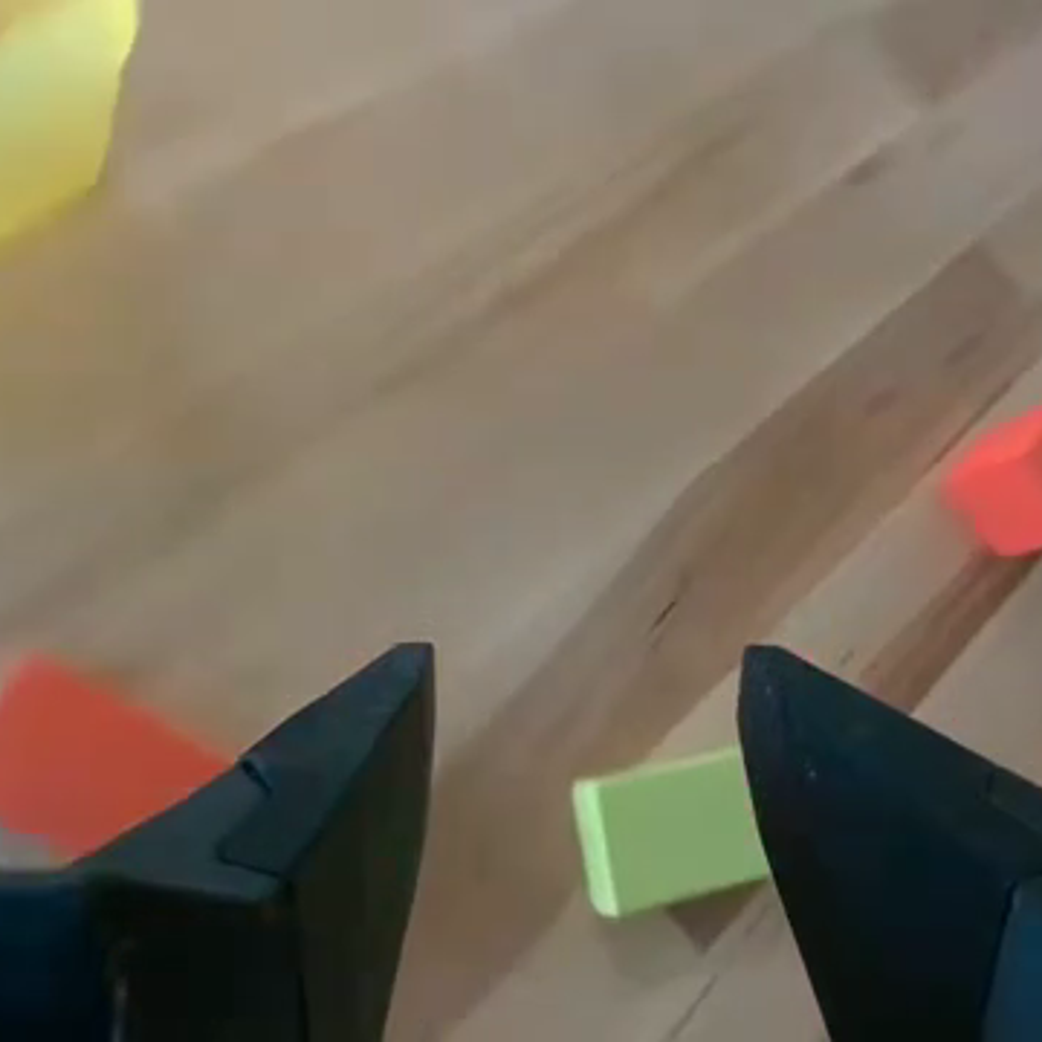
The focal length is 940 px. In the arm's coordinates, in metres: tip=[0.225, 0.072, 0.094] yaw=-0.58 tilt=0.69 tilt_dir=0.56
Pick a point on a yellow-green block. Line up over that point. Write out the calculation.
Yellow-green block: at (672, 835)
Going straight down, the gripper lands at: (407, 740)
Gap right in the picture ~ 0.059 m
Gap up in the picture ~ -0.021 m
Picture right, in the arm's axes = (cos(yaw), sin(yaw)) = (cos(-0.58), sin(-0.58)) = (0.836, -0.548)
Picture up, in the arm's axes = (-sin(yaw), cos(yaw)) = (0.548, 0.836)
Move = gap right * picture right + gap up * picture up = 0.059 * (0.836, -0.548) + (-0.021) * (0.548, 0.836) = (0.038, -0.050) m
Target = tip + move = (0.225, 0.072) + (0.038, -0.050) = (0.263, 0.022) m
Distance to move = sqrt(0.038**2 + (-0.050)**2) = 0.063 m
Lined up before moving (within 0.02 m)? 0.063 >= 0.02, so no
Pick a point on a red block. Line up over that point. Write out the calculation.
Red block: at (82, 759)
Going straight down, the gripper lands at: (407, 740)
Gap right in the picture ~ -0.066 m
Gap up in the picture ~ -0.005 m
Picture right, in the arm's axes = (cos(yaw), sin(yaw)) = (cos(-0.58), sin(-0.58)) = (0.836, -0.548)
Picture up, in the arm's axes = (-sin(yaw), cos(yaw)) = (0.548, 0.836)
Move = gap right * picture right + gap up * picture up = -0.066 * (0.836, -0.548) + (-0.005) * (0.548, 0.836) = (-0.058, 0.032) m
Target = tip + move = (0.225, 0.072) + (-0.058, 0.032) = (0.167, 0.104) m
Distance to move = sqrt((-0.058)**2 + 0.032**2) = 0.066 m
Lined up before moving (within 0.02 m)? 0.066 >= 0.02, so no
